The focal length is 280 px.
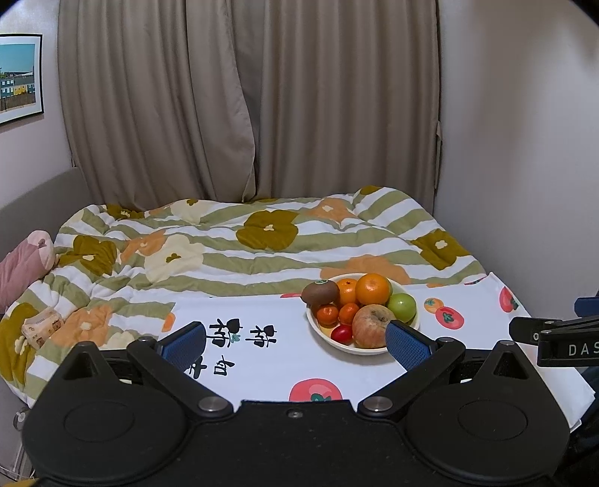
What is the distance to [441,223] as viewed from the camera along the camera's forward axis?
147.1 cm

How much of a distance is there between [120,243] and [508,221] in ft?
5.55

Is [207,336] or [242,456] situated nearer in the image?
[242,456]

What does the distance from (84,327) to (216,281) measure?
500 millimetres

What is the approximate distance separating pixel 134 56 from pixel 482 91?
1720 millimetres

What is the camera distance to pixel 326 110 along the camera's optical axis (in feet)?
4.23

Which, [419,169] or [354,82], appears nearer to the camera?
[354,82]

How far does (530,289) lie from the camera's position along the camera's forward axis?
790 millimetres

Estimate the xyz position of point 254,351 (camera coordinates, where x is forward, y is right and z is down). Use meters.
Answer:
(0.443, -0.068, 0.150)

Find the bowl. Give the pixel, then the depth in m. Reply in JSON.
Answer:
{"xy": [337, 343], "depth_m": 0.405}

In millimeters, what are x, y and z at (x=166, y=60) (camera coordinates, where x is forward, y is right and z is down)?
(1043, -654, -1019)

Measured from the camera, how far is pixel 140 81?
3.537 feet

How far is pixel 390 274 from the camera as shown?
2.882 ft

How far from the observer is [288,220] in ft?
3.75

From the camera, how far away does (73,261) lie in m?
0.89

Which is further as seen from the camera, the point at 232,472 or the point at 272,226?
the point at 272,226

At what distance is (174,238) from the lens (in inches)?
43.98

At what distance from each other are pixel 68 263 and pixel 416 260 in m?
1.36
